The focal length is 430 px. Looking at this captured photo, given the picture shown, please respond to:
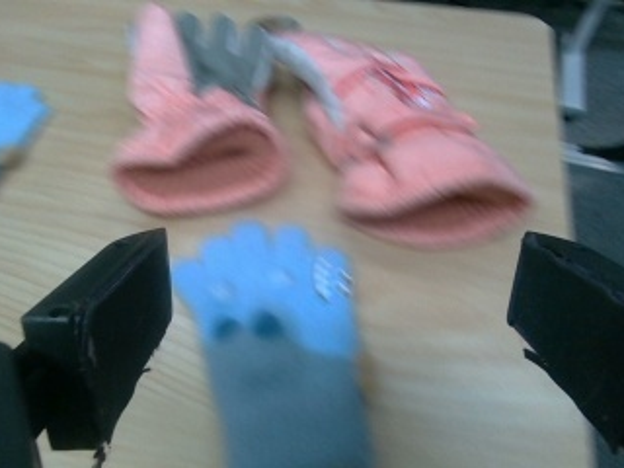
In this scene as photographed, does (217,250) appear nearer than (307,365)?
No

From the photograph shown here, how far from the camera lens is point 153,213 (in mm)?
252

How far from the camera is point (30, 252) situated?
23.5 centimetres

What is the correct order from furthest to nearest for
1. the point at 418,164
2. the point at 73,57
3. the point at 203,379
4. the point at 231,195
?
the point at 73,57 > the point at 231,195 > the point at 418,164 > the point at 203,379

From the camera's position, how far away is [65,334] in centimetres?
6.0

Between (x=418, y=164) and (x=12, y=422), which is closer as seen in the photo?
(x=12, y=422)

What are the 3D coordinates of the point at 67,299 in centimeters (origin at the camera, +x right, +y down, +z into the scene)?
(-3.8, 1.0, 6.4)

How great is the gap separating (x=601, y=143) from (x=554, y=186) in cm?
121.5

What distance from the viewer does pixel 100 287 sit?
0.222 feet

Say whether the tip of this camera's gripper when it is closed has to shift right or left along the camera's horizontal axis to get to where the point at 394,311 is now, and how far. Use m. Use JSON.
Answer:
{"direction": "right", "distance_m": 0.036}

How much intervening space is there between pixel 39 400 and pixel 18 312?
18.5cm

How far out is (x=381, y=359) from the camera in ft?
0.64

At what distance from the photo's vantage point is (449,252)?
0.23 m

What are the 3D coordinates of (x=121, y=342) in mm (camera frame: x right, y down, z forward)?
(-33, 19, 72)

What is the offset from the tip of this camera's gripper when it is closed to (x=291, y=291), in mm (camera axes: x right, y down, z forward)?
(-15, 21, 91)

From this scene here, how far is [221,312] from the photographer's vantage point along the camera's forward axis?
198 mm

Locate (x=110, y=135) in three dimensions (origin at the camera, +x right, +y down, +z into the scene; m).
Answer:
(-0.147, -0.072, 0.302)

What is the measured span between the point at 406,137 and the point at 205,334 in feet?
0.46

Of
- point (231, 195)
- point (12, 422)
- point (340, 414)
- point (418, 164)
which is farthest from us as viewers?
point (231, 195)

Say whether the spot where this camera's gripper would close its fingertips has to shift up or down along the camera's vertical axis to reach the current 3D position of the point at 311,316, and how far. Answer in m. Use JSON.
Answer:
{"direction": "down", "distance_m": 0.031}

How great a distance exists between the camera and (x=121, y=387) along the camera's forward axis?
72 mm

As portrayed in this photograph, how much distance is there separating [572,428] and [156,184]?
0.23m

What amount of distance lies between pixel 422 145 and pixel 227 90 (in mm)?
130

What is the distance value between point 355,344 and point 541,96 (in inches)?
10.33

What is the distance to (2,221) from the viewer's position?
25.0cm

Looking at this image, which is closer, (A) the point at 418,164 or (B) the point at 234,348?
(B) the point at 234,348

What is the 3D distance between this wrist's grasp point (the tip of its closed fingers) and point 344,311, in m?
0.09
